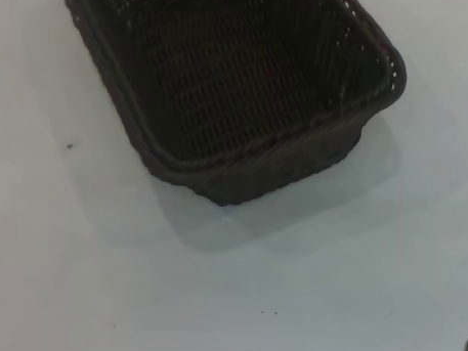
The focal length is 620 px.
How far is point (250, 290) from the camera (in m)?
0.469
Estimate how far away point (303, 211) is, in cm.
50.4
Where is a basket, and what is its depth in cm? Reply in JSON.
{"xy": [239, 81], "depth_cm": 54.3}
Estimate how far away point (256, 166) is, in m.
0.411
